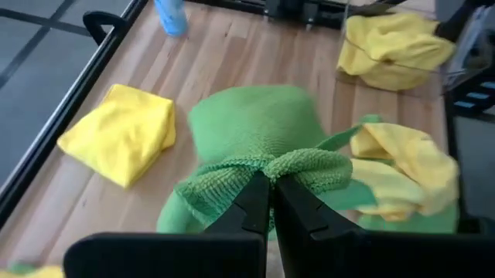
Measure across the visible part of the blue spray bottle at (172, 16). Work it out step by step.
Physical size ≈ 5.7 cm
Edge pixels: (160, 19), (185, 14)
Size in pixels = √((185 - 160)² + (19 - 14)²) = 25 px
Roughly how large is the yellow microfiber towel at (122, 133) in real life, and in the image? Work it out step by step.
Physical size ≈ 18.0 cm
Edge pixels: (89, 166), (160, 97)
Size in pixels = √((160 - 89)² + (166 - 97)²) = 99 px
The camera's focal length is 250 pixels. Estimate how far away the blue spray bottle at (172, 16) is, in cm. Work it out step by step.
Distance = focal length × physical size / size in pixels = 250 × 5.7 / 25 = 57.0 cm
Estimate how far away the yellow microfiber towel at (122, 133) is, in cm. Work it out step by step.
Distance = focal length × physical size / size in pixels = 250 × 18.0 / 99 = 45.5 cm
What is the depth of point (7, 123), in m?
1.443
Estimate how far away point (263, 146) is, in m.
0.121
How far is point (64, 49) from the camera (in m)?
1.692
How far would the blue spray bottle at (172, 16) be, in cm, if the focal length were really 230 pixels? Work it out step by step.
Distance = focal length × physical size / size in pixels = 230 × 5.7 / 25 = 52.4 cm
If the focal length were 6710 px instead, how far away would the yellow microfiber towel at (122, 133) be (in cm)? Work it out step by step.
Distance = focal length × physical size / size in pixels = 6710 × 18.0 / 99 = 1220.0 cm
